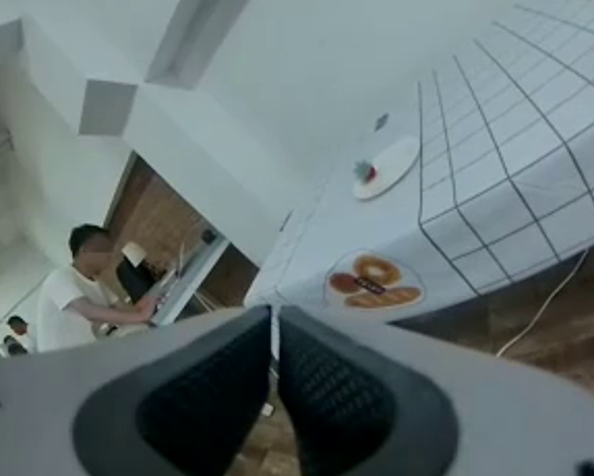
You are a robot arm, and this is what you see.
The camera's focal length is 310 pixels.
Relative to point (539, 205), point (555, 288) is further back by 45.4 centimetres.
Of point (514, 183) and point (522, 90), the one nearer the lens is point (514, 183).
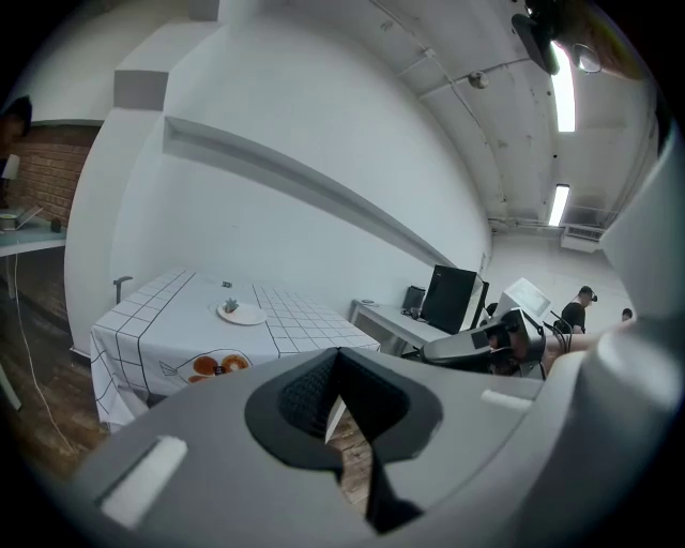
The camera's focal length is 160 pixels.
Relative to the plate at (243, 314), point (271, 163) is further back by 14.8 centimetres.
Of point (240, 264) and point (466, 347), the one nearer the lens is point (466, 347).
